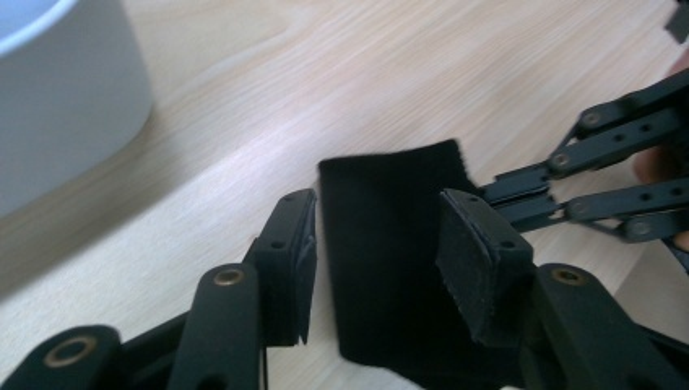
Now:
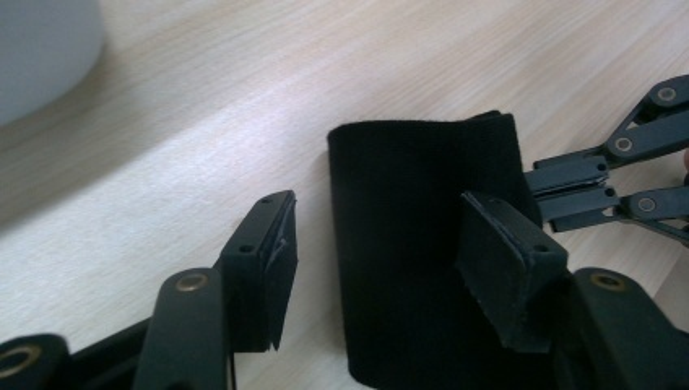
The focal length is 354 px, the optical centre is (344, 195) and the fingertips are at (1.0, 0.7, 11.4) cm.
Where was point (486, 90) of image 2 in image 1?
[457, 118]
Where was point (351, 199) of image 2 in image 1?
[339, 215]
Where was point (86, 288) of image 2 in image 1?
[143, 289]
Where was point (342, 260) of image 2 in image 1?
[332, 268]
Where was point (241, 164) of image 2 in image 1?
[254, 191]
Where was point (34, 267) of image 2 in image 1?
[106, 274]
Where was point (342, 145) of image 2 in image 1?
[331, 172]
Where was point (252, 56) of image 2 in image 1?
[261, 105]
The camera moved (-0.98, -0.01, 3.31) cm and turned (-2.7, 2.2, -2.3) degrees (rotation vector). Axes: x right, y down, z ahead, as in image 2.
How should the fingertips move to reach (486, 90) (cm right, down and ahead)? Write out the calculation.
Match in image 1: (457, 118)
Lens distortion: small
Without the rotation = (457, 118) rotated by (2.7, -2.2, 2.3) degrees = (447, 106)
Disparity in x = 447 − 486 = -39 px
Pixels from centre = 447 − 344 = 103 px
Depth = (focal length × move right − pixels from centre × move ahead) ÷ disparity = (354 × (-0.98) − 103 × 3.31) ÷ (-39) = (-346.92 − 340.93) ÷ (-39) = -687.85 ÷ (-39) = 17.6 cm
Right of the camera = (x − centre x) × depth ÷ focal length = (486 − 344) × 17.6 ÷ 354 = 7.1 cm
Down from the camera = (y − centre y) × depth ÷ focal length = (90 − 195) × 17.6 ÷ 354 = -5.2 cm
Offset = (right, down, depth) − fingertips = (7.1, -5.2, 17.6) − (1.0, 0.7, 11.4) = (6.1, -5.9, 6.2) cm
If I closed now, would that point be between the fingertips? no
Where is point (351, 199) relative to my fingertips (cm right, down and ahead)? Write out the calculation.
Match in image 1: (339, 215)
Lens distortion: small
Without the rotation = (339, 215) rotated by (2.7, -2.2, 2.3) degrees = (325, 198)
Disparity in x = 325 − 351 = -26 px
Pixels from centre = 325 − 344 = -19 px
Depth = (focal length × move right − pixels from centre × move ahead) ÷ disparity = (354 × (-0.98) − (-19) × 3.31) ÷ (-26) = (-346.92 − (-62.89)) ÷ (-26) = -284.03 ÷ (-26) = 10.9 cm
Right of the camera = (x − centre x) × depth ÷ focal length = (351 − 344) × 10.9 ÷ 354 = 0.2 cm
Down from the camera = (y − centre y) × depth ÷ focal length = (199 − 195) × 10.9 ÷ 354 = 0.1 cm
Offset = (right, down, depth) − fingertips = (0.2, 0.1, 10.9) − (1.0, 0.7, 11.4) = (-0.8, -0.6, -0.5) cm
If I closed now, would that point be between the fingertips? yes
